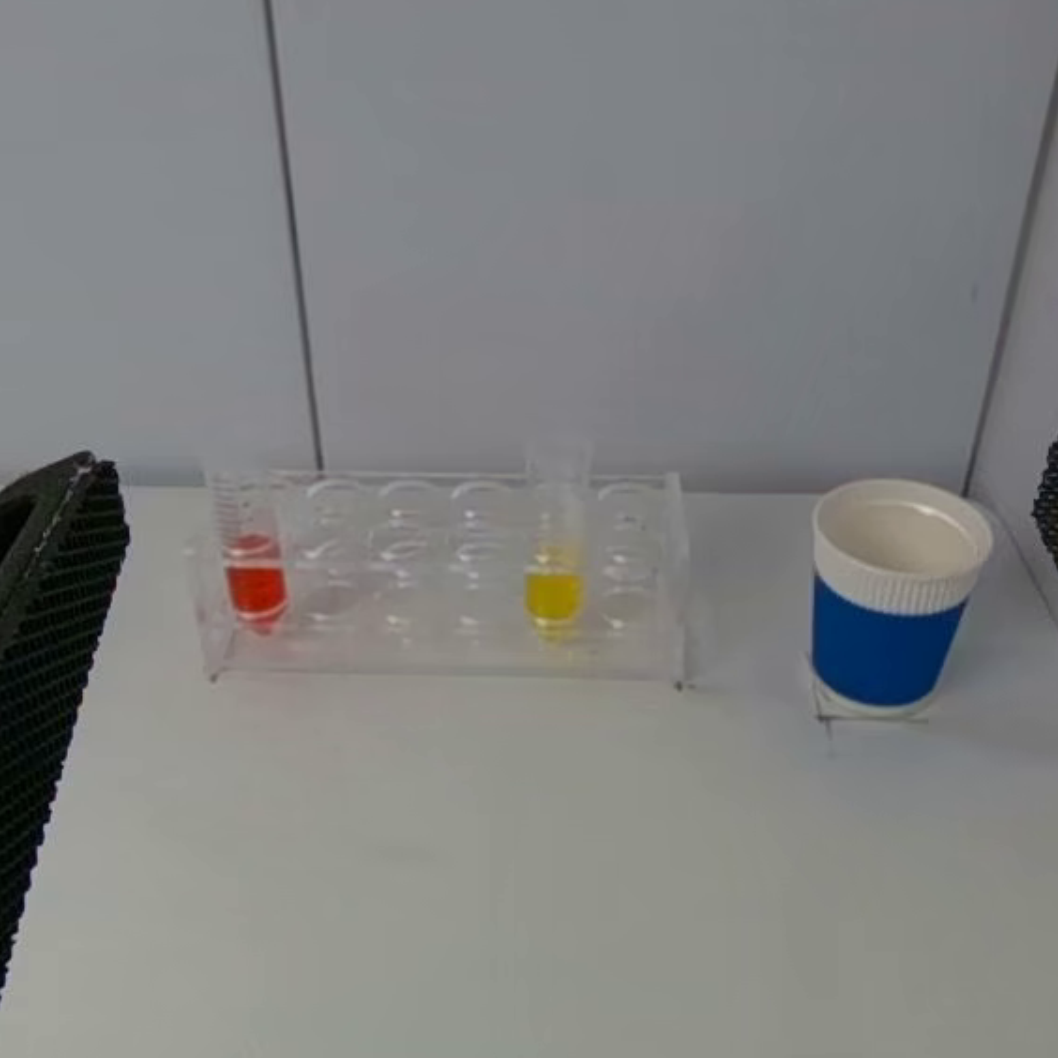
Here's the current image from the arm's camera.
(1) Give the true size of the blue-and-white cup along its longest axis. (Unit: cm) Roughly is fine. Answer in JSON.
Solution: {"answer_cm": 11}
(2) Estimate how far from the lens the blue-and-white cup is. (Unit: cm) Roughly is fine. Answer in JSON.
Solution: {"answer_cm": 55}
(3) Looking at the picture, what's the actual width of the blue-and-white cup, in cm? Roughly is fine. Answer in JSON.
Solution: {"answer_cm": 6}
